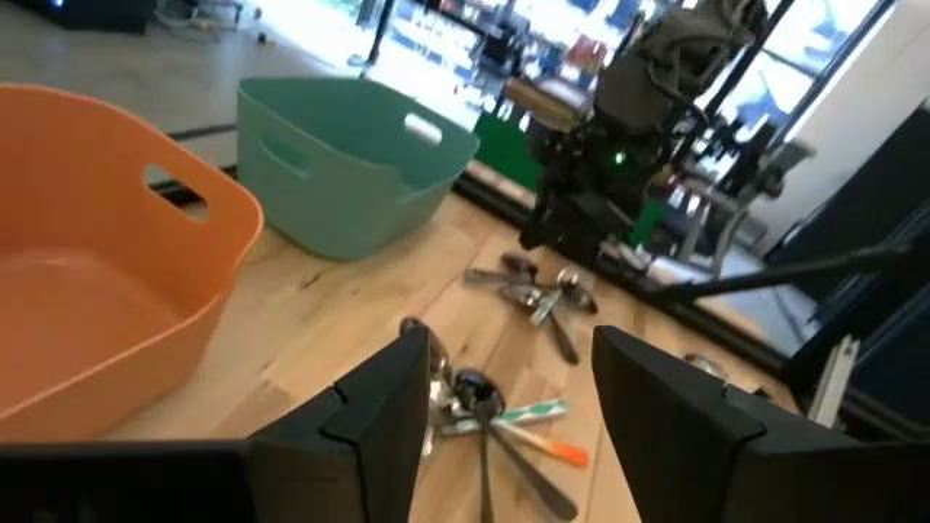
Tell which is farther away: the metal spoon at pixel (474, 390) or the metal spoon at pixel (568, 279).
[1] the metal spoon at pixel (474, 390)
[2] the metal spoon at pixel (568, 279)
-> 2
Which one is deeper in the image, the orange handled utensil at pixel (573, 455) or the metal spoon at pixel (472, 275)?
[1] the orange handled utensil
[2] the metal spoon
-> 2
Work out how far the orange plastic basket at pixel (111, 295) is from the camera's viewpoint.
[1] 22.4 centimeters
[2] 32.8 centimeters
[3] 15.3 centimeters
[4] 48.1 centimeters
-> 2
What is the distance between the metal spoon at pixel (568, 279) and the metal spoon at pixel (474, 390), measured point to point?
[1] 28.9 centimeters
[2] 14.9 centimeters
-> 1
